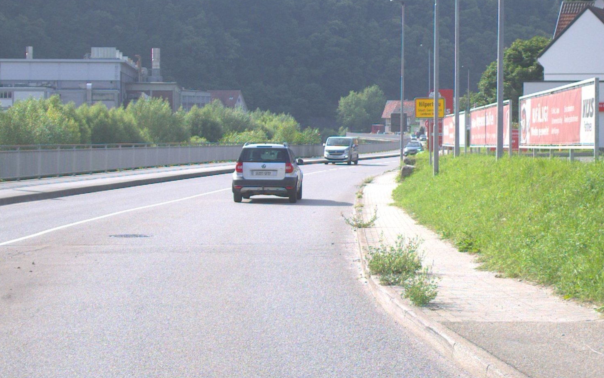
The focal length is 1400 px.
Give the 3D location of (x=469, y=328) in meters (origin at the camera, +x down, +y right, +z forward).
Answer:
(1.08, 1.31, 11.03)

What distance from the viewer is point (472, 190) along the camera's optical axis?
26.8 meters

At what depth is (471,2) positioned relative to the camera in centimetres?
3820

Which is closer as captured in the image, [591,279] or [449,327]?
[449,327]

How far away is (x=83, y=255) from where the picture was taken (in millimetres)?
20337

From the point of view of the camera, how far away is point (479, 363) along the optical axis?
30.6ft

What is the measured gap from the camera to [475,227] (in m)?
21.2

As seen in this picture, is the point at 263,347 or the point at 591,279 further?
the point at 591,279

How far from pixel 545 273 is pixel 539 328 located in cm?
346

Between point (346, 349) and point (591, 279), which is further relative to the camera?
point (591, 279)

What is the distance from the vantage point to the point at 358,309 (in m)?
13.4

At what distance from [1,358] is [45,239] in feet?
45.9

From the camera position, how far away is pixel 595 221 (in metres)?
15.7

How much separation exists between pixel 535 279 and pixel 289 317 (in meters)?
3.13

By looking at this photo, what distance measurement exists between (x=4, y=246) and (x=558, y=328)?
43.7ft

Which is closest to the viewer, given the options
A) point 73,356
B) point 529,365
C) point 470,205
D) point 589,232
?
point 529,365

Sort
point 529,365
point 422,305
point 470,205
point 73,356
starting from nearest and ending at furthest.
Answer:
point 529,365
point 73,356
point 422,305
point 470,205

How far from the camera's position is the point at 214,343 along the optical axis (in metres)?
11.3

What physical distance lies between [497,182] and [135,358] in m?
15.6

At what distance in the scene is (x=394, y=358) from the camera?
10.3 m

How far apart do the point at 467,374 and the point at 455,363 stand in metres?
0.41

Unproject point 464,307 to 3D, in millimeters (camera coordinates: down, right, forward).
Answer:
(1042, 1439, 12475)

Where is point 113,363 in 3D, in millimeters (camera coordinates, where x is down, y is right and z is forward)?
(1251, -1360, 10187)
